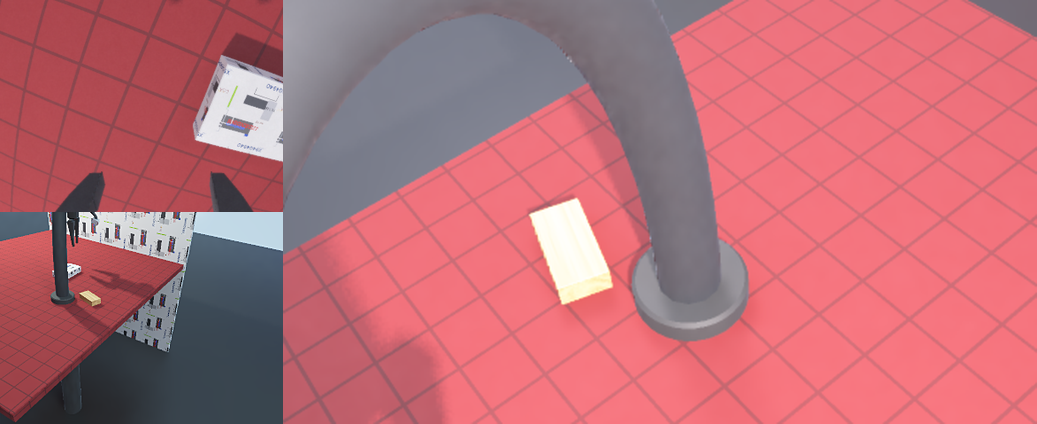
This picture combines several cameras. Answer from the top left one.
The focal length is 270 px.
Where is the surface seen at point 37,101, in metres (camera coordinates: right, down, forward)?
(-0.102, -0.004, 0.250)

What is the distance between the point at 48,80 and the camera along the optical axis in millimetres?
239

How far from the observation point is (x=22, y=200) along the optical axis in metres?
0.319

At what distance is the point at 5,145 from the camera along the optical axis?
0.280 meters

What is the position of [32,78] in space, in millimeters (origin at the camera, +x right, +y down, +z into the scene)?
(-103, -25, 240)

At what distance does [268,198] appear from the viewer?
28.4 centimetres

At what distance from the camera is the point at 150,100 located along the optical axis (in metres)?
0.239

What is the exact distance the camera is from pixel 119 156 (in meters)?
0.270

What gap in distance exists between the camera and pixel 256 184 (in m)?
0.275

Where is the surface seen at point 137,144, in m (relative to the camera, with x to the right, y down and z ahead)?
(-0.004, 0.038, 0.261)

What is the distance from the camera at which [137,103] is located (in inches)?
9.51

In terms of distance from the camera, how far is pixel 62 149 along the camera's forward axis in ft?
0.895
